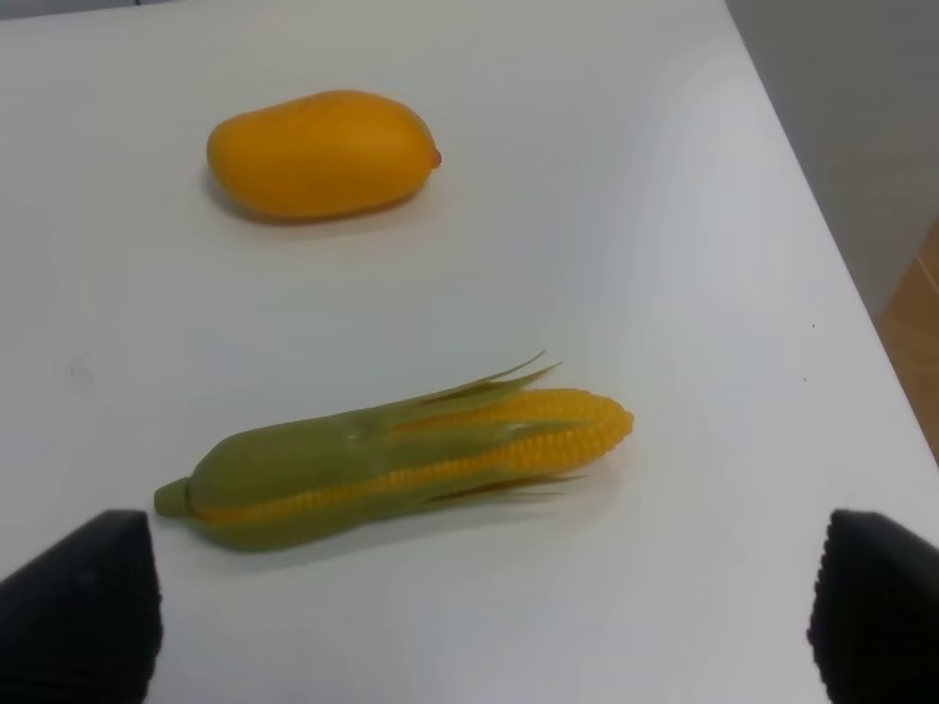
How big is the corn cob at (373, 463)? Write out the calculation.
Actual size ~ 20.1 cm
Opposite edges: (159, 515), (618, 404)
Apparent size = sqrt((618 - 159)**2 + (515 - 404)**2) = 472 px
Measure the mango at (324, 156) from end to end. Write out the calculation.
Actual size ~ 11.7 cm
Opposite edges: (213, 176), (431, 137)
Apparent size = sqrt((431 - 213)**2 + (176 - 137)**2) = 221 px
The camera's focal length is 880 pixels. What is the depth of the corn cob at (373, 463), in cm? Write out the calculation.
Distance = focal length * actual size / apparent size = 880 * 20.1 / 472 = 37.5 cm
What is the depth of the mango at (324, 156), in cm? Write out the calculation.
Distance = focal length * actual size / apparent size = 880 * 11.7 / 221 = 46.6 cm
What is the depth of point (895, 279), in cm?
113.9
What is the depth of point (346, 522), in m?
0.377
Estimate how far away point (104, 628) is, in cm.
10.3
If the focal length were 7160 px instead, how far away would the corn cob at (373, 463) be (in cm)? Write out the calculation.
Distance = focal length * actual size / apparent size = 7160 * 20.1 / 472 = 304.9 cm
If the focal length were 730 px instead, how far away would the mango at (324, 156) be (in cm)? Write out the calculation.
Distance = focal length * actual size / apparent size = 730 * 11.7 / 221 = 38.6 cm
